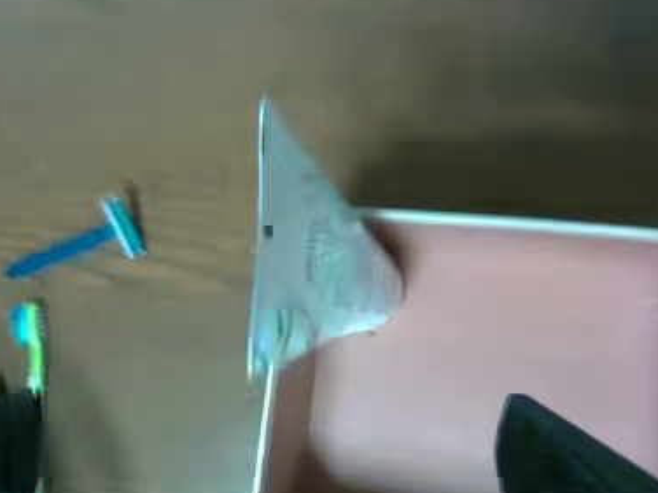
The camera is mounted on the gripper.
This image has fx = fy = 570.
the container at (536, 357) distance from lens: 333 millimetres
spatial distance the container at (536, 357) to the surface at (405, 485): 104 millimetres
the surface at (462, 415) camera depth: 336 millimetres
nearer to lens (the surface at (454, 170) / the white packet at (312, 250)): the white packet at (312, 250)
